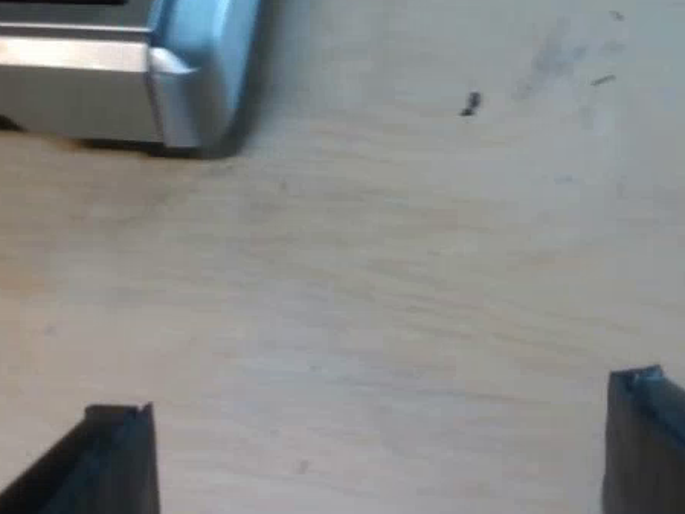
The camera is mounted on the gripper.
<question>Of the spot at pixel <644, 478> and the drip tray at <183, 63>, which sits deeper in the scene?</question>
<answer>The drip tray at <183, 63>, by depth.</answer>
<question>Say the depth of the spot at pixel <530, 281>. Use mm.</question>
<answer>I'd estimate 347 mm.</answer>
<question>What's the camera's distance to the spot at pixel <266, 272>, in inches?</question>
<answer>The camera is 14.2 in from the spot at pixel <266, 272>.</answer>
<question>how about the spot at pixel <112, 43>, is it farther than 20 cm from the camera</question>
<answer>Yes</answer>
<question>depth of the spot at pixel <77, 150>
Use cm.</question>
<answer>Its depth is about 39.5 cm.</answer>
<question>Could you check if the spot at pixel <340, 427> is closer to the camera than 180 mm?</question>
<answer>No</answer>
